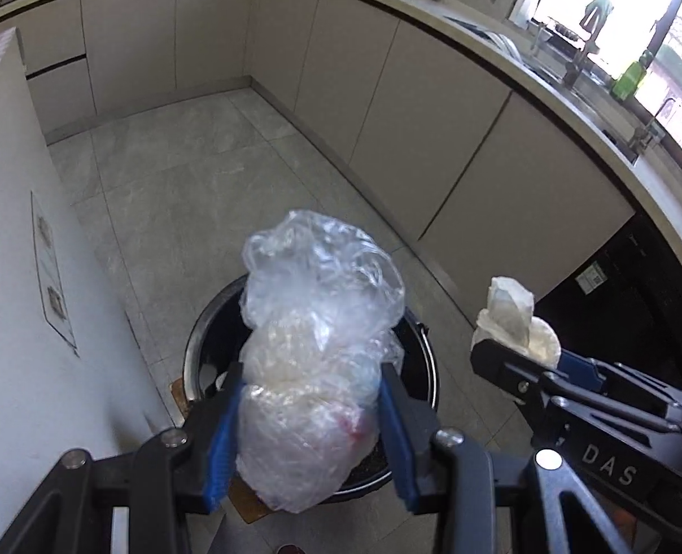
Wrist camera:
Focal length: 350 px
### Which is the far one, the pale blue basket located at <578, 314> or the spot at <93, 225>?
I can't see the pale blue basket here.

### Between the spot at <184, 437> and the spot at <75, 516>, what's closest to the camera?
the spot at <75, 516>

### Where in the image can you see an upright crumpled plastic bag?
<319, 328>

